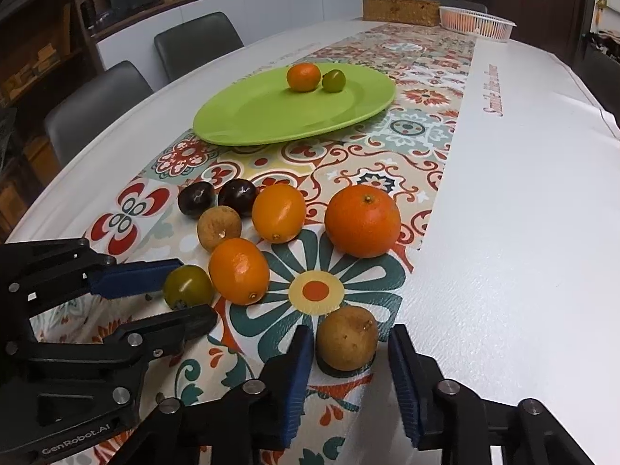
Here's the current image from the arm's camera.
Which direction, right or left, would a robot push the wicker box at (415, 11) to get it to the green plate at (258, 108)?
Left.
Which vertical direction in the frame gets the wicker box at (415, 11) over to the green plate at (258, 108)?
Down.
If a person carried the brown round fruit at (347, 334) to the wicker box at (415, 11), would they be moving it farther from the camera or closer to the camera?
Farther.
